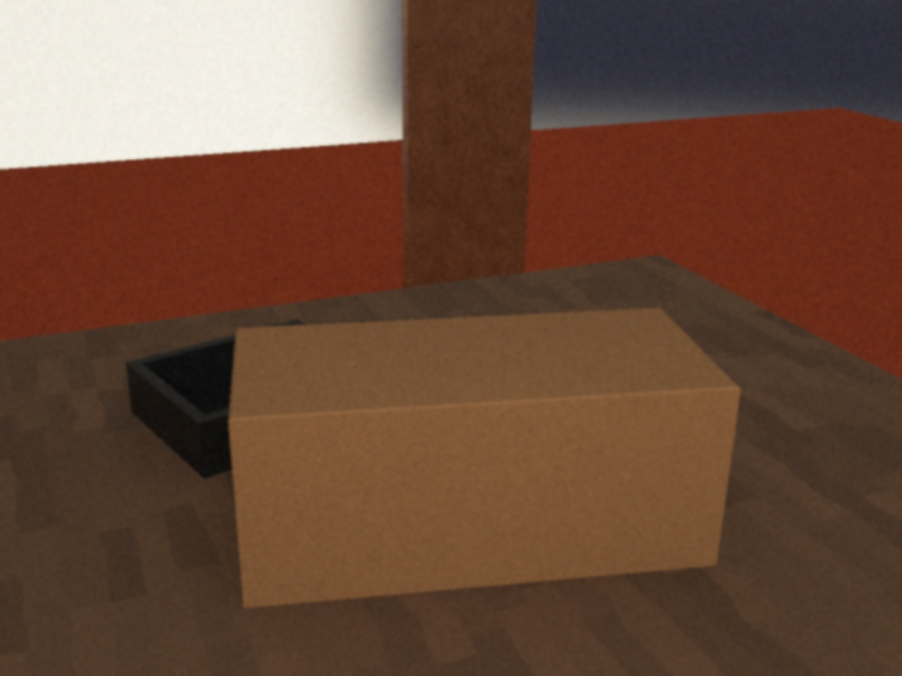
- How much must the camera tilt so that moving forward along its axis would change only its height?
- ~67°
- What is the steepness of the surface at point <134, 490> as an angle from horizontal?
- ~0°
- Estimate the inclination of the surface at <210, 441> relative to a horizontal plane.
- ~90°
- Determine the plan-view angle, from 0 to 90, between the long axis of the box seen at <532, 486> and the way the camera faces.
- ~80°
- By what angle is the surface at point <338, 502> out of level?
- ~90°
